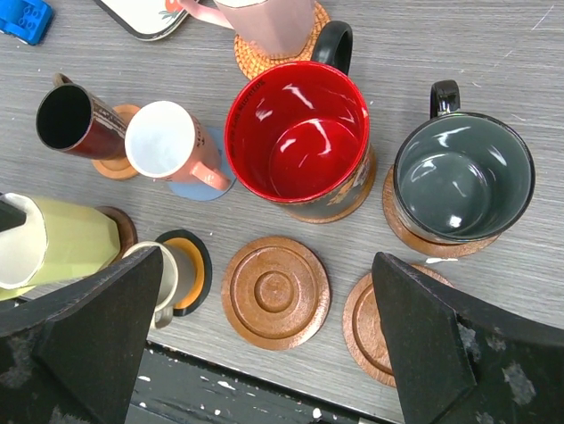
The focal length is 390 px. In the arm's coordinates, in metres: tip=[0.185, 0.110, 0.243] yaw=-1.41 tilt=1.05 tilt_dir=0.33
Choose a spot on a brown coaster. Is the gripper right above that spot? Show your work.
Brown coaster: at (275, 285)
Going straight down, the gripper lands at: (337, 266)
Gap right in the picture ≈ -0.060 m
Gap up in the picture ≈ -0.019 m
Picture right, in the arm's axes = (cos(yaw), sin(yaw)) = (cos(-1.41), sin(-1.41)) = (0.160, -0.987)
Picture up, in the arm's axes = (-sin(yaw), cos(yaw)) = (0.987, 0.160)
Move = gap right · picture right + gap up · picture up = -0.060 · (0.160, -0.987) + (-0.019) · (0.987, 0.160) = (-0.028, 0.056) m
Goal = tip + move = (0.185, 0.110) + (-0.028, 0.056) = (0.157, 0.166) m
Distance to move = √((-0.028)² + 0.056²) = 0.063 m
Lined up (within 0.02 m)? 0.063 ≥ 0.02, so no
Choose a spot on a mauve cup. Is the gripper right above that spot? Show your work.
Mauve cup: at (84, 140)
Going straight down, the gripper lands at: (337, 266)
Gap right in the picture ≈ -0.221 m
Gap up in the picture ≈ 0.115 m
Picture right, in the arm's axes = (cos(yaw), sin(yaw)) = (cos(-1.41), sin(-1.41)) = (0.160, -0.987)
Picture up, in the arm's axes = (-sin(yaw), cos(yaw)) = (0.987, 0.160)
Move = gap right · picture right + gap up · picture up = -0.221 · (0.160, -0.987) + 0.115 · (0.987, 0.160) = (0.078, 0.237) m
Goal = tip + move = (0.185, 0.110) + (0.078, 0.237) = (0.263, 0.347) m
Distance to move = √(0.078² + 0.237²) = 0.250 m
Lined up (within 0.02 m)? 0.250 ≥ 0.02, so no
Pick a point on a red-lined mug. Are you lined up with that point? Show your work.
Red-lined mug: at (298, 149)
Going straight down, the gripper lands at: (337, 266)
Gap right in the picture ≈ -0.031 m
Gap up in the picture ≈ 0.110 m
Picture right, in the arm's axes = (cos(yaw), sin(yaw)) = (cos(-1.41), sin(-1.41)) = (0.160, -0.987)
Picture up, in the arm's axes = (-sin(yaw), cos(yaw)) = (0.987, 0.160)
Move = gap right · picture right + gap up · picture up = -0.031 · (0.160, -0.987) + 0.110 · (0.987, 0.160) = (0.104, 0.048) m
Goal = tip + move = (0.185, 0.110) + (0.104, 0.048) = (0.289, 0.158) m
Distance to move = √(0.104² + 0.048²) = 0.115 m
Lined up (within 0.02 m)? 0.115 ≥ 0.02, so no
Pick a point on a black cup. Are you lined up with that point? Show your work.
Black cup: at (464, 162)
Going straight down, the gripper lands at: (337, 266)
Gap right in the picture ≈ 0.115 m
Gap up in the picture ≈ 0.089 m
Picture right, in the arm's axes = (cos(yaw), sin(yaw)) = (cos(-1.41), sin(-1.41)) = (0.160, -0.987)
Picture up, in the arm's axes = (-sin(yaw), cos(yaw)) = (0.987, 0.160)
Move = gap right · picture right + gap up · picture up = 0.115 · (0.160, -0.987) + 0.089 · (0.987, 0.160) = (0.106, -0.099) m
Goal = tip + move = (0.185, 0.110) + (0.106, -0.099) = (0.291, 0.011) m
Distance to move = √(0.106² + (-0.099)²) = 0.145 m
Lined up (within 0.02 m)? 0.145 ≥ 0.02, so no
